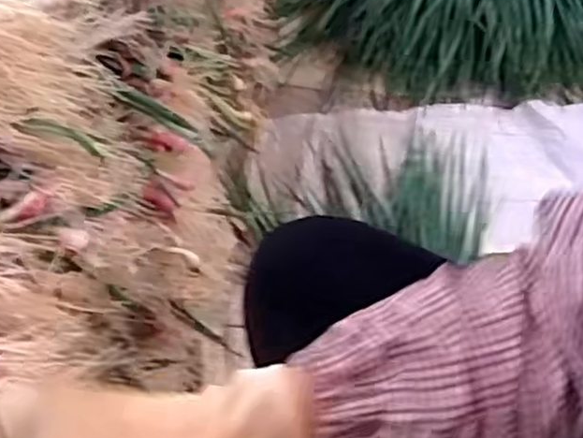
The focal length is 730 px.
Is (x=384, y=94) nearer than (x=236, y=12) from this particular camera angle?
No

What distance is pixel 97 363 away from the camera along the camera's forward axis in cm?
47.7

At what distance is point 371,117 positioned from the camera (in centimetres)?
121.5

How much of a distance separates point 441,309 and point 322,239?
153 mm

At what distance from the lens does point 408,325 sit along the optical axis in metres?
0.39

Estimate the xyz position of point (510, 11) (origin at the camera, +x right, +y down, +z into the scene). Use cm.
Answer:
(39.3, -37.1, 125.5)

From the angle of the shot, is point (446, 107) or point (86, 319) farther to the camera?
point (446, 107)

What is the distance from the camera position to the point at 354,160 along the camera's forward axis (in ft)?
3.79

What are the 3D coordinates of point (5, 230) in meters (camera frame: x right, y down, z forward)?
(-0.171, 0.006, 0.456)

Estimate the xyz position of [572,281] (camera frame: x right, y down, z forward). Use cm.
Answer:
(14.3, 3.2, 36.4)

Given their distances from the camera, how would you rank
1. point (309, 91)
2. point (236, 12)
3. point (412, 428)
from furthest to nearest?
point (309, 91), point (236, 12), point (412, 428)

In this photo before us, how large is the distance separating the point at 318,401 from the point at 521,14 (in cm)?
107.4

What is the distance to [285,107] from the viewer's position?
1.23m

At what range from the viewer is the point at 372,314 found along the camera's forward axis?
1.293 feet

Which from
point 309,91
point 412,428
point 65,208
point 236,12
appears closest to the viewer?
point 412,428

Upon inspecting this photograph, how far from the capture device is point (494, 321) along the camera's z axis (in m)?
0.39

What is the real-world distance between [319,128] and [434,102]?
215mm

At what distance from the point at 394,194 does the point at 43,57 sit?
29.03 inches

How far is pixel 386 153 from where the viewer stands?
1173mm

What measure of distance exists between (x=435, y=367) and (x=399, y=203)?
0.74m

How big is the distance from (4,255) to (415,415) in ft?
0.86

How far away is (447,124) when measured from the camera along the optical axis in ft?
3.99
